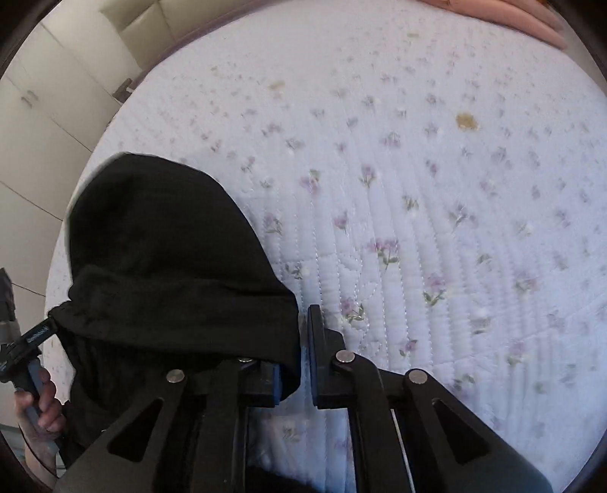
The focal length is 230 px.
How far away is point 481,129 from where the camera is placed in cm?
14.8

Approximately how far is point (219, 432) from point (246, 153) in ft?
0.741

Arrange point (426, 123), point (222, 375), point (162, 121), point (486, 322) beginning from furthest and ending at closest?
point (162, 121) > point (426, 123) > point (486, 322) > point (222, 375)

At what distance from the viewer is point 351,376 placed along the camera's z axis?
2.84 inches

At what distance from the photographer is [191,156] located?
24.3 cm

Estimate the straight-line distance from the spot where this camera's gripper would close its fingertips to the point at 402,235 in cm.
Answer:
8.1

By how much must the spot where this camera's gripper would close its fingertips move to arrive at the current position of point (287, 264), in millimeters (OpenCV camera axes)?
(-10, -28, 26)

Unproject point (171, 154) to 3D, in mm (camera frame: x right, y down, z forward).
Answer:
(-173, -132, 257)

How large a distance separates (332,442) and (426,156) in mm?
214

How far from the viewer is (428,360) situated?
108 millimetres

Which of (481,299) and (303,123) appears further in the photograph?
(303,123)

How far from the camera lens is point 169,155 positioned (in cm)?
25.7

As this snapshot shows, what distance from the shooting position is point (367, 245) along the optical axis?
0.145m

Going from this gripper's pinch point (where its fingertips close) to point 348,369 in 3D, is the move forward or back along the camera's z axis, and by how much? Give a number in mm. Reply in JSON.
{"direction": "back", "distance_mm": 55}

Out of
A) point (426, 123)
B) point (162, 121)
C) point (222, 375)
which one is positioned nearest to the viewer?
point (222, 375)

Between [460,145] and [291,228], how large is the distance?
0.536 ft

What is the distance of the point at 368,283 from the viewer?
13.6 cm

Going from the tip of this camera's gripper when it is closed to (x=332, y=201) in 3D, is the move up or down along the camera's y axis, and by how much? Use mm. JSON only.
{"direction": "up", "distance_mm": 73}

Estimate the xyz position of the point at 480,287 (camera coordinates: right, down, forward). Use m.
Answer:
(0.113, 0.022, 0.112)

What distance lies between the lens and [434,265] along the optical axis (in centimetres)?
12.7

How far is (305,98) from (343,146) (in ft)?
0.340

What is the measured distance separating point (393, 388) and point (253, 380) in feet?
0.168

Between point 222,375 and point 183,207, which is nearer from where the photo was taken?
point 222,375

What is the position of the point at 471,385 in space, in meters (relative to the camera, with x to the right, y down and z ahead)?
(0.101, 0.079, 0.092)

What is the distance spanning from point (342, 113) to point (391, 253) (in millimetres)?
154

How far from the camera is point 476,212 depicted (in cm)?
12.8
